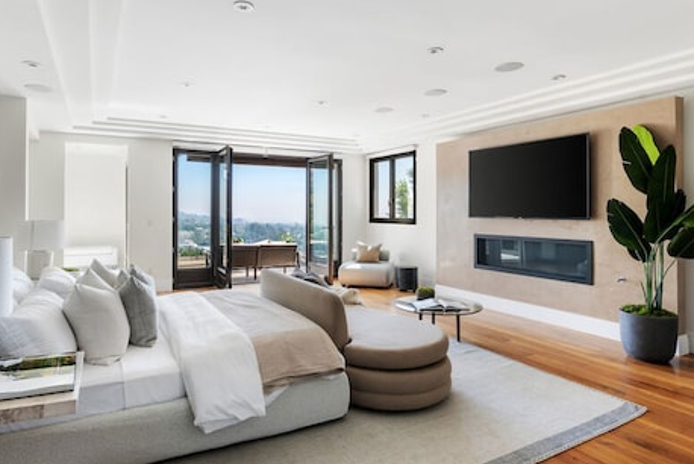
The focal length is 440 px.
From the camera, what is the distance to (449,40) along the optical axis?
3615mm

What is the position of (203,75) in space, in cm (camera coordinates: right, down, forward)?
(-145, -158, 431)

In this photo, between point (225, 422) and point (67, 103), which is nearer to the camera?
point (225, 422)

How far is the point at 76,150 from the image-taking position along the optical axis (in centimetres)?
771

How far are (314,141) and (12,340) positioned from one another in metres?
6.51

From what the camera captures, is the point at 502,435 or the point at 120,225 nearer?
the point at 502,435

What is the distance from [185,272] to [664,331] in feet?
22.2

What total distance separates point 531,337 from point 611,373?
3.46 feet

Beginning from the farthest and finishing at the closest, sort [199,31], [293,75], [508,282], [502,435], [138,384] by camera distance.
[508,282]
[293,75]
[199,31]
[502,435]
[138,384]

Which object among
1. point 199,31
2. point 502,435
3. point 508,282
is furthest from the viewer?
point 508,282

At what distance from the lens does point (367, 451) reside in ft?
8.15

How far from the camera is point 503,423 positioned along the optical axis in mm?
2867

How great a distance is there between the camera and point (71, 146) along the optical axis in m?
7.35

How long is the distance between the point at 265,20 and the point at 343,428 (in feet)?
9.38

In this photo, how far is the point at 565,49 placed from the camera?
385 cm

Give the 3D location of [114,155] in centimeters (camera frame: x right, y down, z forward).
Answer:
(-444, -146, 805)

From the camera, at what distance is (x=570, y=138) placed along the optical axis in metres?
5.16

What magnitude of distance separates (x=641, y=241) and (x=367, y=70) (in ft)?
10.1

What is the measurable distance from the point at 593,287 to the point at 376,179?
486 centimetres

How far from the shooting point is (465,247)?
21.7ft

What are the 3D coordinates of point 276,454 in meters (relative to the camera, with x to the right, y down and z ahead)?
(-0.40, 1.23, 2.43)

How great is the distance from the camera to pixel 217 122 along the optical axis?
21.3ft

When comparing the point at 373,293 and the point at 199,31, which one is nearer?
the point at 199,31
